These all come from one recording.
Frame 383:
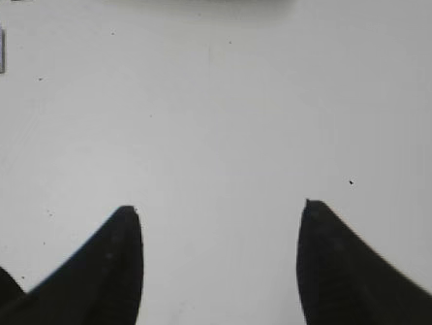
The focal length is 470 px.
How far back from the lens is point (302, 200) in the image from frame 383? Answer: 0.358 metres.
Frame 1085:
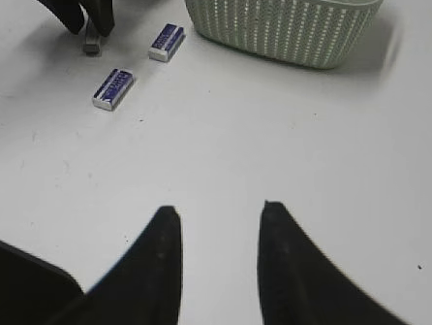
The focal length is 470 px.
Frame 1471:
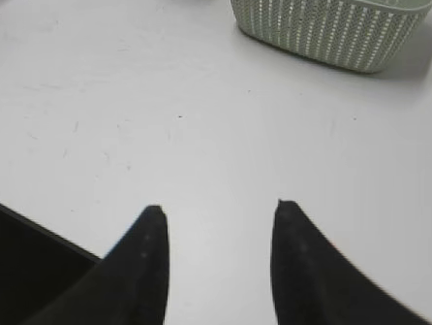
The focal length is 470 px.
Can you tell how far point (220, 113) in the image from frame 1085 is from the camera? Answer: 0.448 metres.
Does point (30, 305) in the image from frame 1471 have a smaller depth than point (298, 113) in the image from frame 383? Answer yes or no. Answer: No.
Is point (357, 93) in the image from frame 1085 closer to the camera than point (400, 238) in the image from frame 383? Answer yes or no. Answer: No.
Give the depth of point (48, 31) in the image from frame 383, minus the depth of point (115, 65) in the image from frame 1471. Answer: -0.065 metres.
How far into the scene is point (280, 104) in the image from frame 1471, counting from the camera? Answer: 0.455 metres.
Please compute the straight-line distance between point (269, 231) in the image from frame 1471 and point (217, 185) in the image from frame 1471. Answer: 0.059 metres.
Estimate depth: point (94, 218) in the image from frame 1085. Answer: 0.383 metres.
